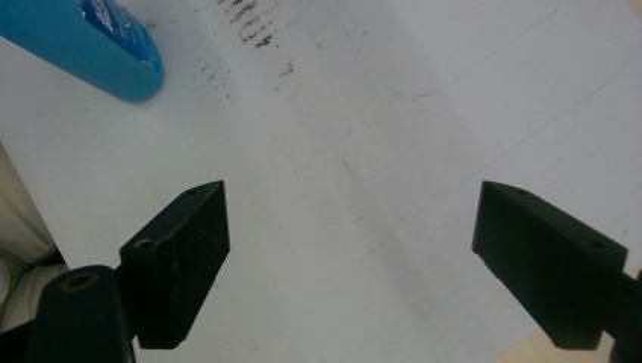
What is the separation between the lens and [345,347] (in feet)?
0.826

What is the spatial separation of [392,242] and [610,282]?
0.198 meters

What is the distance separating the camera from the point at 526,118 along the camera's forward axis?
10.34 inches

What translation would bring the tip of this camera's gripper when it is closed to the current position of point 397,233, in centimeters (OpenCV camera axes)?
(5.2, 3.5, 14.6)

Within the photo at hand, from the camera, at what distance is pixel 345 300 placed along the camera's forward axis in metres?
0.255

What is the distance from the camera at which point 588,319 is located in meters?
0.066

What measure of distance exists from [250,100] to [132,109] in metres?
0.102

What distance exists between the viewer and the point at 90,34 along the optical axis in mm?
196

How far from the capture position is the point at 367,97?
0.270 metres

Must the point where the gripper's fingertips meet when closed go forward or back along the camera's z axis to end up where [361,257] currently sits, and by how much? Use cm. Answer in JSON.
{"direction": "forward", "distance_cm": 14.6}

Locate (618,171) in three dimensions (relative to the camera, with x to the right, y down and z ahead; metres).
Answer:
(0.233, -0.007, 0.255)

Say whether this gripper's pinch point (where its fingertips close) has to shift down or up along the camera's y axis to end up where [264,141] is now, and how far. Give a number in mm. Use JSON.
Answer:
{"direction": "up", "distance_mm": 39}

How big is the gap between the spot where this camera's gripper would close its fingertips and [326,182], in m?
0.153

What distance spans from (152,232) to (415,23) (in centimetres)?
27.5

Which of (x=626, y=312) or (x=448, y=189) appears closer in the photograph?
(x=626, y=312)

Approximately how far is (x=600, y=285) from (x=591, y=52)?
0.290m

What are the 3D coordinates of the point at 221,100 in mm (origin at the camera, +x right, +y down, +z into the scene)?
(-83, -68, 276)

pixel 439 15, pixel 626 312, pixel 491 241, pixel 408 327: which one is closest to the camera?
pixel 626 312

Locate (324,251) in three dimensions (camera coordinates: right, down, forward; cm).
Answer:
(0.3, 5.6, 26.0)

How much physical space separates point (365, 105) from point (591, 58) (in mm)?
186

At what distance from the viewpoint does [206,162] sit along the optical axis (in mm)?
272

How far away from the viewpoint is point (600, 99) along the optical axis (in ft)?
0.857

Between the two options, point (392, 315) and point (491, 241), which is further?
point (392, 315)

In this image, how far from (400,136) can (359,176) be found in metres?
0.046

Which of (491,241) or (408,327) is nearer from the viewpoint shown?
(491,241)

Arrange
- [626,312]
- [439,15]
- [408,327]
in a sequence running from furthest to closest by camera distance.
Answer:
[439,15] → [408,327] → [626,312]

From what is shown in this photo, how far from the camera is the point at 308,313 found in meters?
0.256
